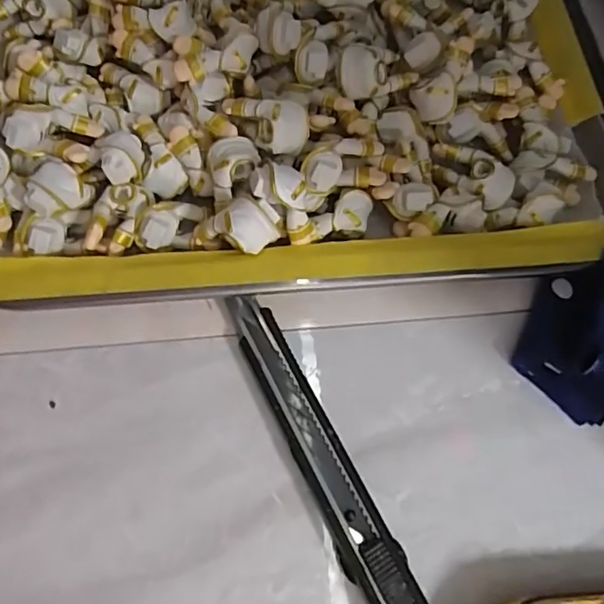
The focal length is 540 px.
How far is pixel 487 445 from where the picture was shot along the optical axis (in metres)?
0.192

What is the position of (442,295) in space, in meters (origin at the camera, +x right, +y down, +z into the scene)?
(0.050, -0.004, 0.199)

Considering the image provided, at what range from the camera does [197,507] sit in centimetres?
17.9

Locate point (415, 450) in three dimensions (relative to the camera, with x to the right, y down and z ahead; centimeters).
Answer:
(3.6, 4.7, 19.0)

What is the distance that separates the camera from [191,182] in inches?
7.64

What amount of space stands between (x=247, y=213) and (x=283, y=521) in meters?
0.097

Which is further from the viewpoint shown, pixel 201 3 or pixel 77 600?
pixel 201 3

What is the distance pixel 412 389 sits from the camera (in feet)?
0.640

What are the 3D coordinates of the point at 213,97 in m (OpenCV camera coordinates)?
(-0.033, -0.076, 0.188)

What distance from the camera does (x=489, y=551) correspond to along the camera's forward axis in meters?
0.184

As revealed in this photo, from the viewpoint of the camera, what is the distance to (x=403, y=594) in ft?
0.556

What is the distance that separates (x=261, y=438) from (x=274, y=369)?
2.3 centimetres

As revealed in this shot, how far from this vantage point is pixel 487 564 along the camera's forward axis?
0.601 feet

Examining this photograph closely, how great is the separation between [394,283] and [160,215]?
8.5 centimetres

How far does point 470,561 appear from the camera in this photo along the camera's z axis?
183mm

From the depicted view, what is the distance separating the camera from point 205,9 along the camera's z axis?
0.196 meters

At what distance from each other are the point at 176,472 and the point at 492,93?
0.182 metres

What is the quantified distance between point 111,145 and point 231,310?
72 millimetres

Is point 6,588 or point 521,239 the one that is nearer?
point 6,588

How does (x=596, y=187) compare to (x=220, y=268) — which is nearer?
(x=220, y=268)

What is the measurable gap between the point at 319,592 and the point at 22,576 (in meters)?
0.088
